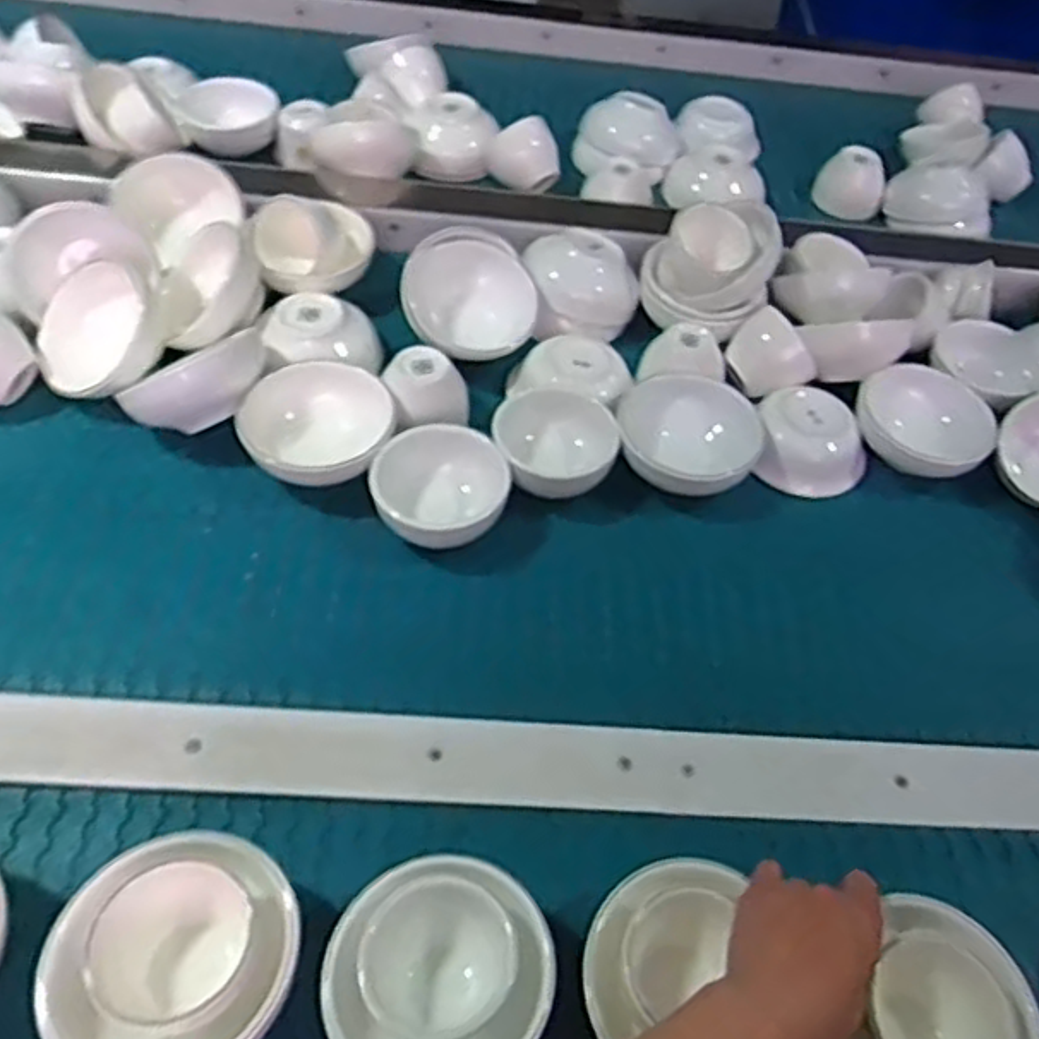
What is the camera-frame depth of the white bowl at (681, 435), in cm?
79.2
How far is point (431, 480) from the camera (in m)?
0.70
